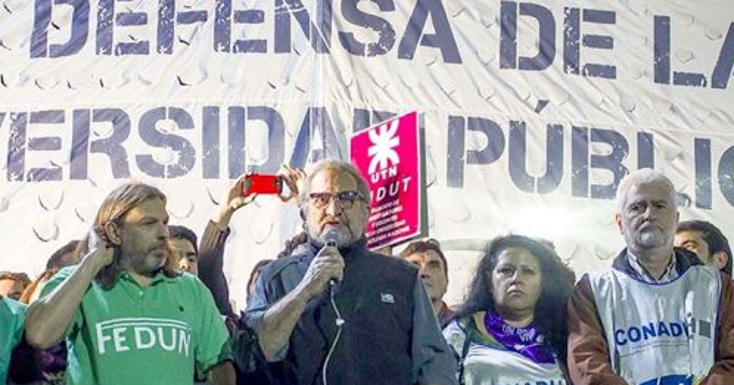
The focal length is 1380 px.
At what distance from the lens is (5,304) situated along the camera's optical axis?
12.6ft

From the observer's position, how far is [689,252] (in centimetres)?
419

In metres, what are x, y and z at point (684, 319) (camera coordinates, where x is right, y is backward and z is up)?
(0.91, -3.99, -0.36)

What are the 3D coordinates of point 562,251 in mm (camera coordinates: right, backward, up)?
(799, -5681, -241)

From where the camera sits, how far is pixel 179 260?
451cm

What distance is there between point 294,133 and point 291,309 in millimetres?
2052

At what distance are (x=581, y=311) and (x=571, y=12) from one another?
2.27 m

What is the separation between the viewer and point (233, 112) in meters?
5.64

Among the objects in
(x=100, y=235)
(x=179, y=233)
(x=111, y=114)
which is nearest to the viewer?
(x=100, y=235)

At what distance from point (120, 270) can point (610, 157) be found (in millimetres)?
2721

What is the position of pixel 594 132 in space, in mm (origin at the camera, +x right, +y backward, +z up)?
(959, -5851, 255)

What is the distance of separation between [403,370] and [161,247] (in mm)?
743

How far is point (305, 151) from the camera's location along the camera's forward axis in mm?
5580

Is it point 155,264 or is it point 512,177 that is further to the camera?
point 512,177

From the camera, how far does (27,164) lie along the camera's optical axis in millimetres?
5561

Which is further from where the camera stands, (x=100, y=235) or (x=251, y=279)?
(x=251, y=279)

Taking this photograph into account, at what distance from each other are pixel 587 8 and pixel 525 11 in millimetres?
285

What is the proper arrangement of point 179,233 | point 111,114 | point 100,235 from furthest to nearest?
point 111,114 → point 179,233 → point 100,235

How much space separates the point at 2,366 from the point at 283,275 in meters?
0.81

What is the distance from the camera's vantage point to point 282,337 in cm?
367

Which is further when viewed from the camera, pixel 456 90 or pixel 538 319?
pixel 456 90

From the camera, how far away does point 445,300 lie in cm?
558

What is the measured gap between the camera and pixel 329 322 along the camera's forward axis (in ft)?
12.4
